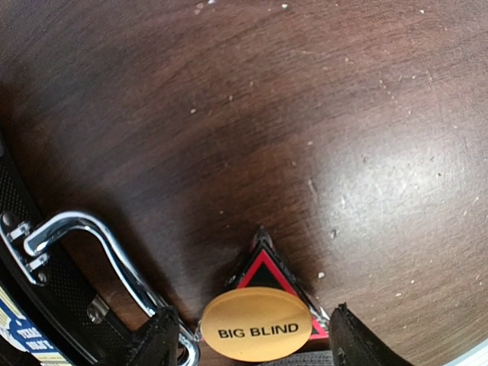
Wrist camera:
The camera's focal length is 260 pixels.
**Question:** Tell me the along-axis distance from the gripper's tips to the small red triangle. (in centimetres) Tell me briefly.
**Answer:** About 0.8 cm.

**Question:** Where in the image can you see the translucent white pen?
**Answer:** I don't see any translucent white pen in this image.

